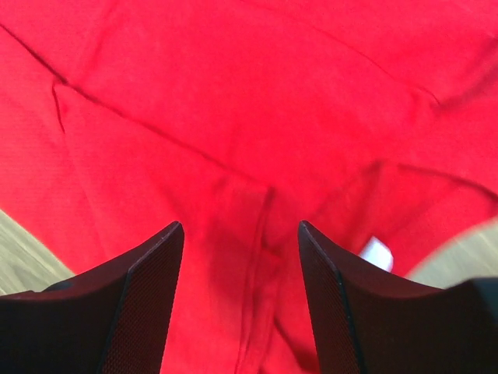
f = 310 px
Determine whether the red cloth @ column 237, row 120 is within 10 cm of the end-effector fingertips.

yep

